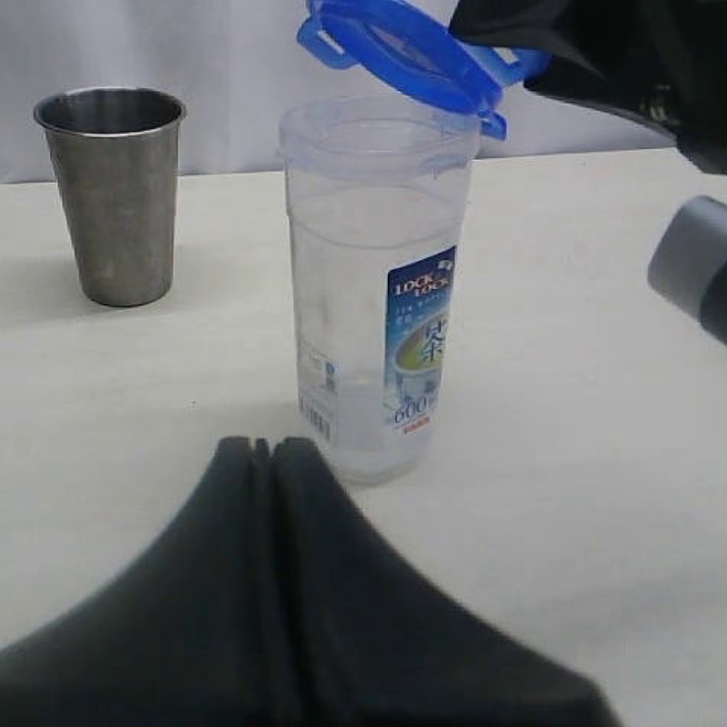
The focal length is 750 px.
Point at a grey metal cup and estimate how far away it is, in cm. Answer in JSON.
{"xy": [110, 137], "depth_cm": 41.5}
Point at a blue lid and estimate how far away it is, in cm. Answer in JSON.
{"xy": [380, 34], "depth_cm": 25.8}
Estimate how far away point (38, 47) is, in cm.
59.4
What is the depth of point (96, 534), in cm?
33.8
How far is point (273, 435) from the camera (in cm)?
39.4
